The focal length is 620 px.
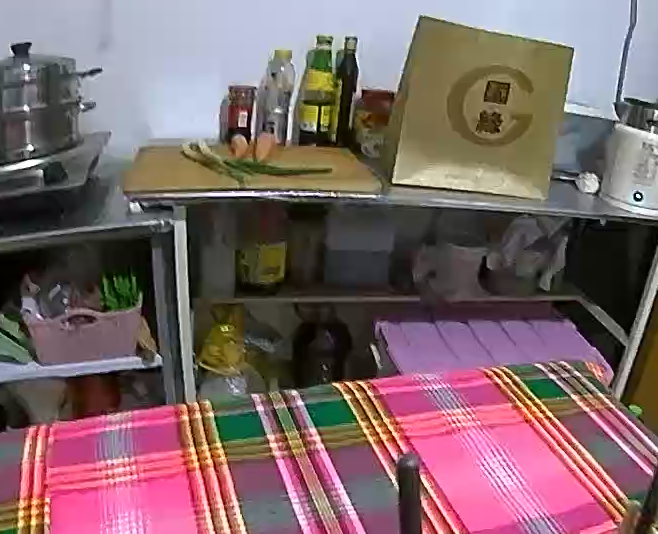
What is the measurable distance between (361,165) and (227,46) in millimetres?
463

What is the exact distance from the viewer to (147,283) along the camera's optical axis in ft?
3.623

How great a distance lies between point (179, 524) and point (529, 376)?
0.364 m

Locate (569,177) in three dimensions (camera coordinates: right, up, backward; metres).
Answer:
(0.537, 0.228, -1.339)

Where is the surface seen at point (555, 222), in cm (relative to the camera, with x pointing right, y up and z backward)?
(51.3, 12.0, -136.2)

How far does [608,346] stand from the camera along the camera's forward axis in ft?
4.690

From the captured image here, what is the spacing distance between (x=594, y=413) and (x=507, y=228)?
96.5 centimetres

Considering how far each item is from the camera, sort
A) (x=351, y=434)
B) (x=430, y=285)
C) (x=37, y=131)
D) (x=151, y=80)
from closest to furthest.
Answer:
(x=351, y=434) → (x=37, y=131) → (x=151, y=80) → (x=430, y=285)

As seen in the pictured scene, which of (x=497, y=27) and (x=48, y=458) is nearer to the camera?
(x=48, y=458)

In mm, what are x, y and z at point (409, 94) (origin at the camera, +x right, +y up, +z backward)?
(130, 308, -1051)

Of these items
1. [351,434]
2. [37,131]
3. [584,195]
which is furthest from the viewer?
[584,195]

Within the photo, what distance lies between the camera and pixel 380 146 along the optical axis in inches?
52.33

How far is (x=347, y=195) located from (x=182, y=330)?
382mm

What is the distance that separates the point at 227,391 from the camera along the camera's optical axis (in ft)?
4.325

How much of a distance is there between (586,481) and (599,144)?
1.092 metres

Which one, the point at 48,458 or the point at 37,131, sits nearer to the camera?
the point at 48,458

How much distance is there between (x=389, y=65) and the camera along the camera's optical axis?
4.712 feet

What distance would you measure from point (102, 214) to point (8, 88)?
0.322 metres

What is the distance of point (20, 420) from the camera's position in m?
1.274

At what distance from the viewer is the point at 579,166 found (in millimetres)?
1356

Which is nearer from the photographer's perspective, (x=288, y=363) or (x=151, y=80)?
(x=151, y=80)

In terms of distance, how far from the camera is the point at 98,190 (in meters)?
1.119

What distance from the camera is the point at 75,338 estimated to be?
1047mm
